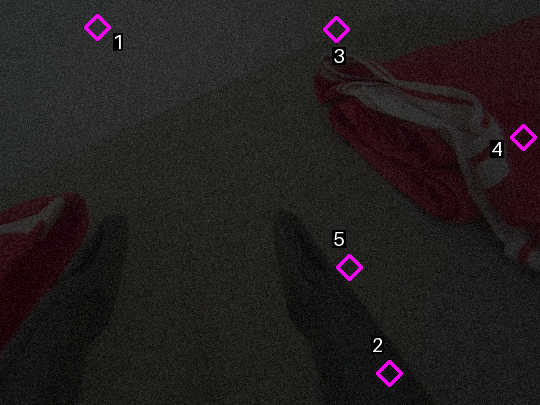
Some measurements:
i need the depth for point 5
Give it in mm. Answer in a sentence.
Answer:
I'd estimate 173 millimetres.
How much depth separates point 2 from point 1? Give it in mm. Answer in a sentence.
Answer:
It's 419 millimetres farther away.
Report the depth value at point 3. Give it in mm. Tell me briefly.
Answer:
592 millimetres or so.
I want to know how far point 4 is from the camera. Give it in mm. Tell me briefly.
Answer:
Somewhere near 173 millimetres.
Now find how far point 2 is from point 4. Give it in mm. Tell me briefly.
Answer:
Estimated: 150 millimetres.
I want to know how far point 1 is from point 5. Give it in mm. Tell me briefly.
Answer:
Close to 494 millimetres.
